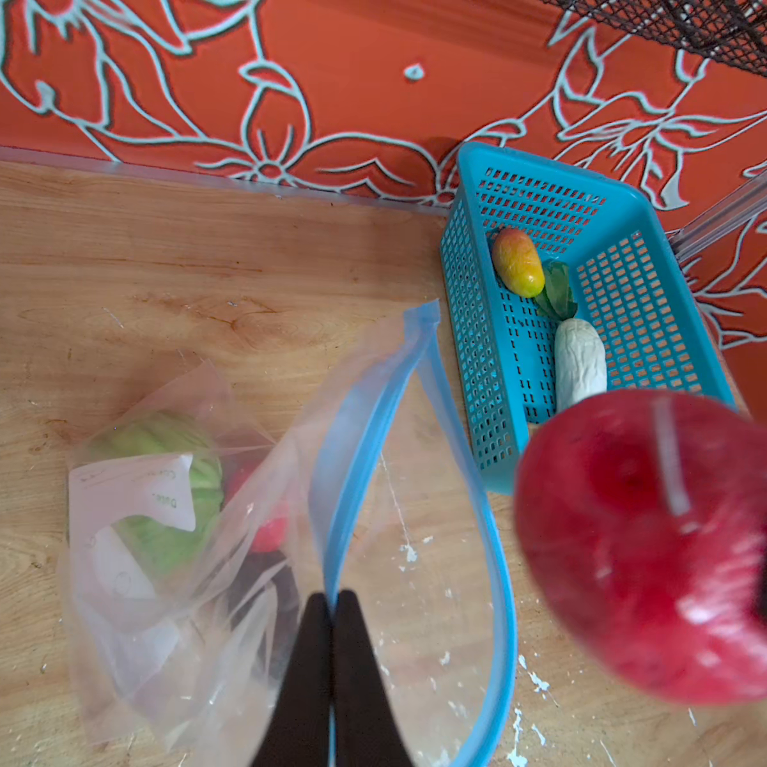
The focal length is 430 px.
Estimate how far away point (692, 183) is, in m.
0.614
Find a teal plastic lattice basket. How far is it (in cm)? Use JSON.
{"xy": [588, 219], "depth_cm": 51.7}
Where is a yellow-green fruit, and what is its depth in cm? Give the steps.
Position in the image: (516, 259)
Opposite edges: (505, 228), (528, 298)
Apparent size = √((528 - 505)² + (298 - 228)²) = 74 px
True size ≈ 8.1 cm
Distance = focal length × true size / apparent size = 430 × 8.1 / 74 = 47.1 cm
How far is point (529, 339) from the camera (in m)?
0.505
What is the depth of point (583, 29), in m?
0.404
